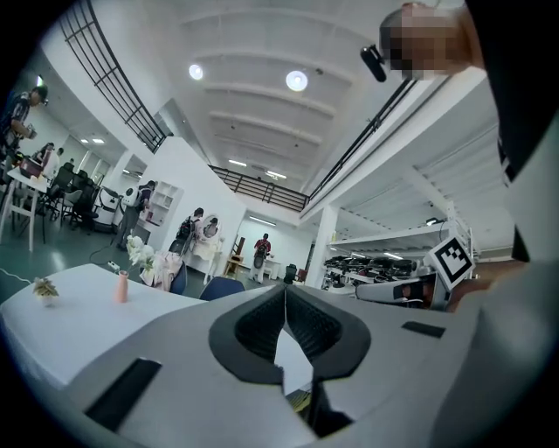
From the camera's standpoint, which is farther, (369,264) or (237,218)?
(237,218)

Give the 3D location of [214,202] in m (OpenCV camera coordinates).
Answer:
(-1.711, -0.502, 3.162)

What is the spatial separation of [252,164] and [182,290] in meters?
7.726

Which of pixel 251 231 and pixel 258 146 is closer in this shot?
pixel 251 231

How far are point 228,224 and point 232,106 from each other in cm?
499.1

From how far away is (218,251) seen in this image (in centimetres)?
278.0

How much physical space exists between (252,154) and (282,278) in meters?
6.405

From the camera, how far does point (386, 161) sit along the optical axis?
114.2 cm

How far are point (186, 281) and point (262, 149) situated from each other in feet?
22.141

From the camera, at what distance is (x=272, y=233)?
5.318m

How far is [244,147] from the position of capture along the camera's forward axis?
633.1 centimetres

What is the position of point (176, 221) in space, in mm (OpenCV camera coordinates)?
(-2650, -5, 2848)

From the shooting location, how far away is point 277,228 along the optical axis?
5.387m

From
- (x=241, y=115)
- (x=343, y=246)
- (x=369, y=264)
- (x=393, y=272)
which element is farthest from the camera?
(x=241, y=115)

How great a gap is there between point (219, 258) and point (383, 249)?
10.354 ft

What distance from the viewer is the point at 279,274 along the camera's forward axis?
4882 millimetres

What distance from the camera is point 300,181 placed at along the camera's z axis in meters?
7.398

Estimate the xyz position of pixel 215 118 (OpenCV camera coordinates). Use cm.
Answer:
(-305.6, -482.4, 482.6)

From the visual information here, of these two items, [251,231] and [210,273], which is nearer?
[210,273]

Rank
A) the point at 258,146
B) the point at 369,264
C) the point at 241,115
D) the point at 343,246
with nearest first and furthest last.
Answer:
the point at 369,264
the point at 343,246
the point at 241,115
the point at 258,146

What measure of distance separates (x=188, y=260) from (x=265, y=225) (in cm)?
322.2

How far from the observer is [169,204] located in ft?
9.135

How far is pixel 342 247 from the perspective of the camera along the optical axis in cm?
205.6
